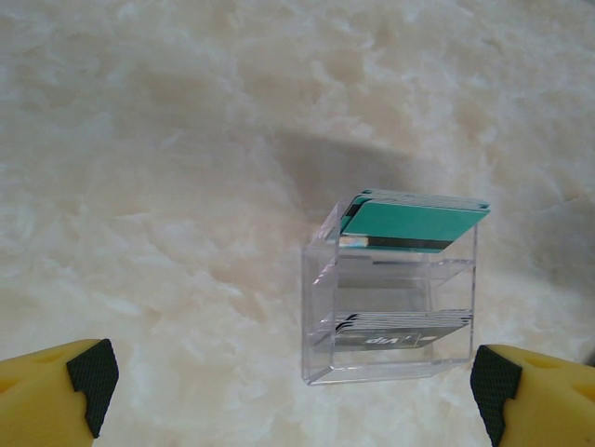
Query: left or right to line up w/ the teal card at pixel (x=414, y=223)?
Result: Right.
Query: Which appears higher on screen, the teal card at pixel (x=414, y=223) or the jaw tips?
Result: The teal card at pixel (x=414, y=223).
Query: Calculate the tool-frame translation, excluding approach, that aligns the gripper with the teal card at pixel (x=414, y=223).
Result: Right by 75 mm and down by 27 mm.
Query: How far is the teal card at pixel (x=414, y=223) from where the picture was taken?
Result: 230 mm.
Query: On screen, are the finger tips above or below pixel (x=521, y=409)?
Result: Above.
